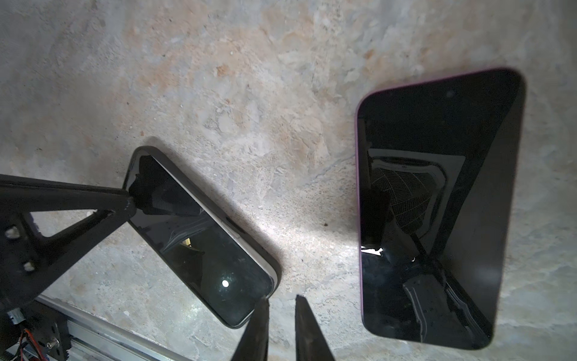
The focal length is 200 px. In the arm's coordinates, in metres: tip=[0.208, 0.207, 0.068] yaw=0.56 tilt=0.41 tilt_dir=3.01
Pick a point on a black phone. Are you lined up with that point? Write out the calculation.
Black phone: pixel (200, 238)
Going straight down, the gripper lands at: (301, 251)
Gap right in the picture ≈ -0.079 m
Gap up in the picture ≈ 0.004 m
Picture right, in the arm's axes = (cos(yaw), sin(yaw)) = (cos(0.56), sin(0.56)) = (0.847, 0.531)
Picture up, in the arm's axes = (-sin(yaw), cos(yaw)) = (-0.531, 0.847)
Move = gap right * picture right + gap up * picture up = -0.079 * (0.847, 0.531) + 0.004 * (-0.531, 0.847) = (-0.069, -0.039) m
Goal = tip + move = (0.208, 0.207) + (-0.069, -0.039) = (0.139, 0.168) m
Length of the move = sqrt((-0.069)^2 + (-0.039)^2) = 0.079 m
Lined up (within 0.02 m)? 0.079 >= 0.02, so no
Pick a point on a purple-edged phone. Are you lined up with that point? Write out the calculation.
Purple-edged phone: pixel (437, 202)
Going straight down, the gripper lands at: (301, 251)
Gap right in the picture ≈ 0.075 m
Gap up in the picture ≈ 0.043 m
Picture right, in the arm's axes = (cos(yaw), sin(yaw)) = (cos(0.56), sin(0.56)) = (0.847, 0.531)
Picture up, in the arm's axes = (-sin(yaw), cos(yaw)) = (-0.531, 0.847)
Move = gap right * picture right + gap up * picture up = 0.075 * (0.847, 0.531) + 0.043 * (-0.531, 0.847) = (0.041, 0.076) m
Goal = tip + move = (0.208, 0.207) + (0.041, 0.076) = (0.249, 0.283) m
Length of the move = sqrt(0.041^2 + 0.076^2) = 0.086 m
Lined up (within 0.02 m)? 0.086 >= 0.02, so no
